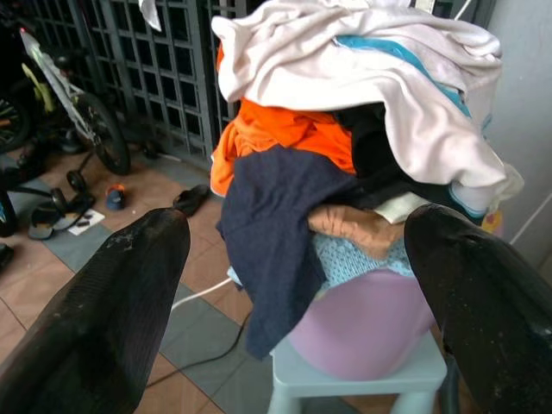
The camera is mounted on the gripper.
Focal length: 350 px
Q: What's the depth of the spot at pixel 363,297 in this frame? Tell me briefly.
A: Approximately 40 cm.
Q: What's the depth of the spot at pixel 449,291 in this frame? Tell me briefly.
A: Approximately 8 cm.
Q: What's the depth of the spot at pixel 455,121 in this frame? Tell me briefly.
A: Approximately 30 cm.
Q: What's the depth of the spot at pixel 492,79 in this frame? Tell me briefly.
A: Approximately 39 cm.
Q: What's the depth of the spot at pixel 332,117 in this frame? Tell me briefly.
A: Approximately 34 cm.
